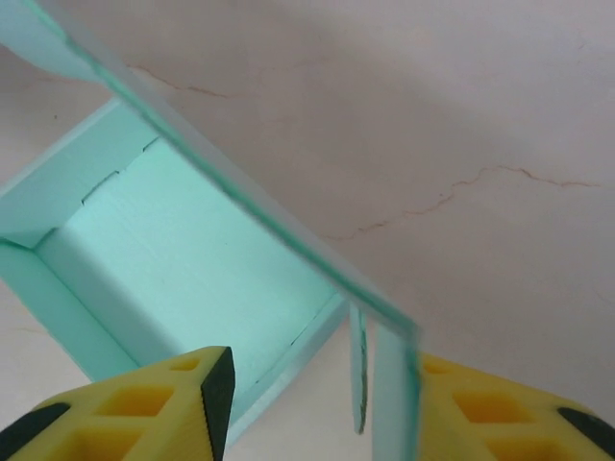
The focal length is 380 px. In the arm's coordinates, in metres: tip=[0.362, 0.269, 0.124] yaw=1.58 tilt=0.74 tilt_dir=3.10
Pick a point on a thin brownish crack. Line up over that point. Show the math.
Thin brownish crack: at (406, 213)
Where the gripper would land: (300, 351)
Error right in the image ≈ 0.062 m
Error up in the image ≈ 0.076 m
Image right, in the arm's axes = (cos(yaw), sin(yaw)) = (cos(1.58), sin(1.58)) = (-0.009, 1.000)
Image up, in the arm's axes = (-sin(yaw), cos(yaw)) = (-1.000, -0.009)
Move = error right * image right + error up * image up = 0.062 * (-0.009, 1.000) + 0.076 * (-1.000, -0.009) = (-0.077, 0.061) m
Goal = tip + move = (0.362, 0.269) + (-0.077, 0.061) = (0.285, 0.330) m
Length of the move = sqrt((-0.077)^2 + 0.061^2) = 0.098 m
Lined up before the move (within 0.02 m)? 0.098 >= 0.02, so no
